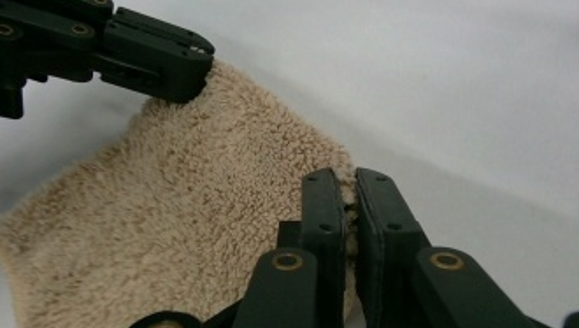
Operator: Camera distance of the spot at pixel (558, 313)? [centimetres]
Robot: 9.6cm
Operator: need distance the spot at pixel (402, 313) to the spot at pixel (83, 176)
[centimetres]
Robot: 15.6cm
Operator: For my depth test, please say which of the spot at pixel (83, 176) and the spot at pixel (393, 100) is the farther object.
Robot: the spot at pixel (83, 176)
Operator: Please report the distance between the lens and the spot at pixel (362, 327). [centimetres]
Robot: 10.8cm
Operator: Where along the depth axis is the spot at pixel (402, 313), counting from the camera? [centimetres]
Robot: 7.7cm
